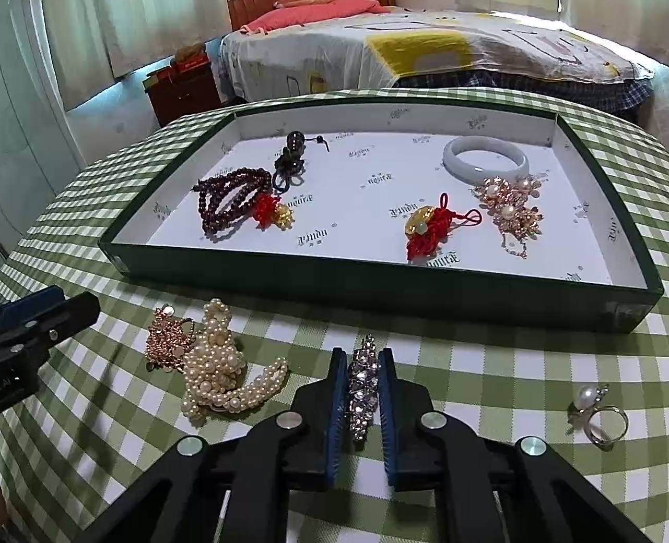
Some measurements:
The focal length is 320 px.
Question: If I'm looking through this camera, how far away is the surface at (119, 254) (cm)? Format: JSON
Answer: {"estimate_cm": 17.8}

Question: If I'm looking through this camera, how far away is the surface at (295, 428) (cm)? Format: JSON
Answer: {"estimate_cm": 7.4}

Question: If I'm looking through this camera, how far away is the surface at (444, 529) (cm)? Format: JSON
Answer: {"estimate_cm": 4.5}

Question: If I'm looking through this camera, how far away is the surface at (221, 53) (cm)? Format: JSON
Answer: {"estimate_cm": 179.8}

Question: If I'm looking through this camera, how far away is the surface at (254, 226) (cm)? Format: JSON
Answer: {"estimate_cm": 21.3}

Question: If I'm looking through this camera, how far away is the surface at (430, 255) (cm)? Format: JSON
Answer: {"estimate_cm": 16.8}

